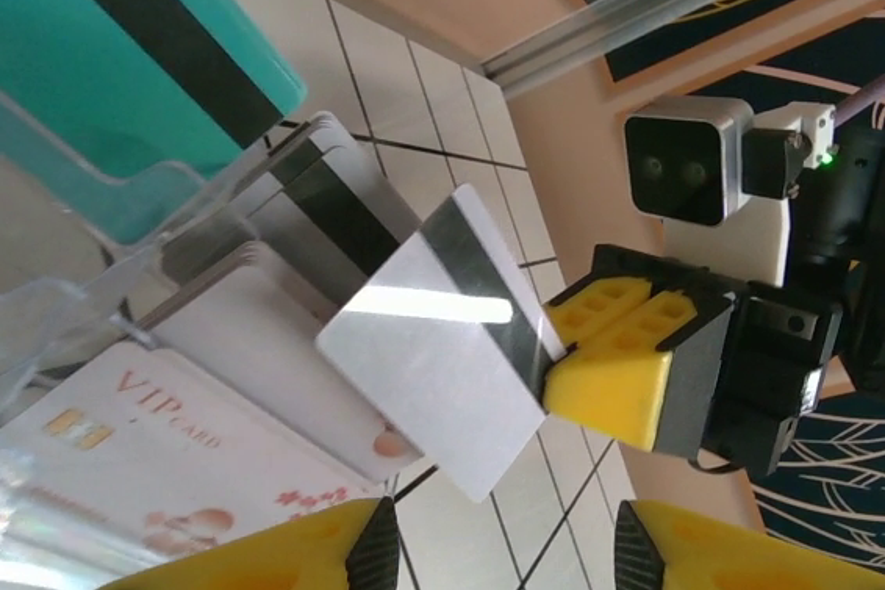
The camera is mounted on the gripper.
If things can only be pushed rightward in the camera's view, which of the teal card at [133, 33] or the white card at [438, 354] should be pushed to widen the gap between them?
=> The white card
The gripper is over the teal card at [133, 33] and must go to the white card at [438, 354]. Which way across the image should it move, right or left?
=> Right
